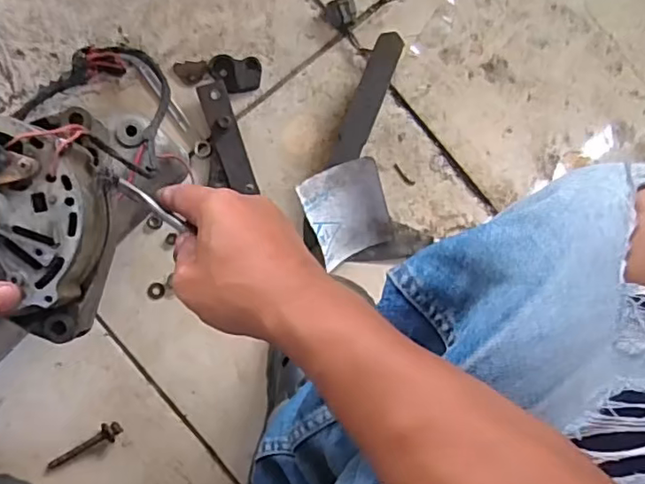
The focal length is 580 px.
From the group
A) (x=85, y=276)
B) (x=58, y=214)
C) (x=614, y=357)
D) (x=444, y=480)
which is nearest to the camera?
(x=444, y=480)

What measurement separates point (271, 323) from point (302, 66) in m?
0.431

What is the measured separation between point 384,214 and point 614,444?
1.280 feet

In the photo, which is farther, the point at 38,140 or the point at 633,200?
the point at 38,140

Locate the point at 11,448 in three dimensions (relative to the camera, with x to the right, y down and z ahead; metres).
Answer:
(-0.318, 0.211, 0.594)

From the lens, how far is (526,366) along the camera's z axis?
280 millimetres

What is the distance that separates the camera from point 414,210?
65.0cm

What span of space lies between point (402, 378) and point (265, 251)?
0.323 feet

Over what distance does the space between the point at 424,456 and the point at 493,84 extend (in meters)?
0.522

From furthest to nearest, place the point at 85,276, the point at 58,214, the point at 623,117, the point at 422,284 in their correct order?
the point at 623,117 > the point at 85,276 > the point at 58,214 > the point at 422,284

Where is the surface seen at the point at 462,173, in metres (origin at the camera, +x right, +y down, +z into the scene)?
(0.159, -0.078, 0.659)

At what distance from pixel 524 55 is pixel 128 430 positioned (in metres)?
0.602

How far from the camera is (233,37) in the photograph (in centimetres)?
64.3

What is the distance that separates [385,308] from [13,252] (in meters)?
0.246

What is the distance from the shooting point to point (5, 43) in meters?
0.616

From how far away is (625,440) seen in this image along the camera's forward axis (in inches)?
10.22

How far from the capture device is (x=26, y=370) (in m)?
0.607

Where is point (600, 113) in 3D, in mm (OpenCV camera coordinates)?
(319, -148, 668)

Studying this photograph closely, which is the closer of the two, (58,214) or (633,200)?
(633,200)

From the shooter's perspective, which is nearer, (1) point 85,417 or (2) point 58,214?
(2) point 58,214

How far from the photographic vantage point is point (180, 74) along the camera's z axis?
63.2 cm

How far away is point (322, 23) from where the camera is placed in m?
0.651

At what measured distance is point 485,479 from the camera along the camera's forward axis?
0.229m
